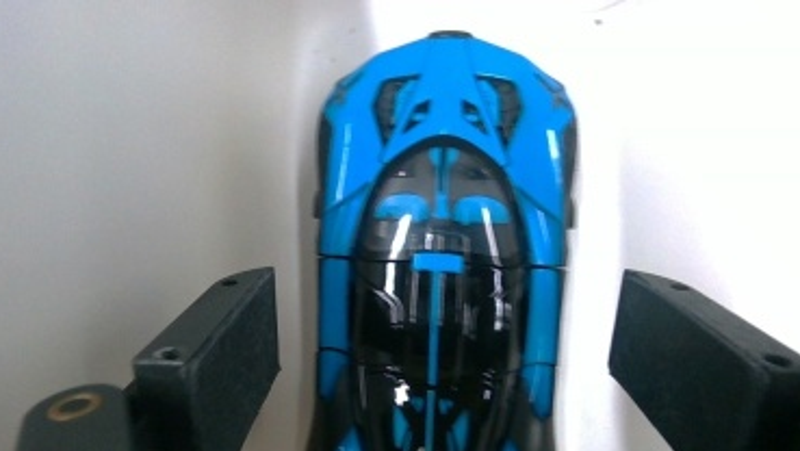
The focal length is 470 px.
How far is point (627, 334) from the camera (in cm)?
9.1
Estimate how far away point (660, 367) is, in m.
0.080
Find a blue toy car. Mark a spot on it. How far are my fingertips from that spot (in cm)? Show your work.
Where the fingertips would meet: pixel (435, 287), depth: about 11.2 cm
Blue toy car: pixel (447, 133), depth: about 9.6 cm
Forward = object depth - fingertip depth = 9.6 - 11.2 = -1.6 cm
Right of the fingertips: about 0.1 cm
Down from the fingertips: about -3.2 cm
Straight-line distance = sqrt(forward^2 + right^2 + down^2) = sqrt((-1.6)^2 + 0.1^2 + (-3.2)^2) = 3.6 cm
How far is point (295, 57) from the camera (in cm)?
15.5
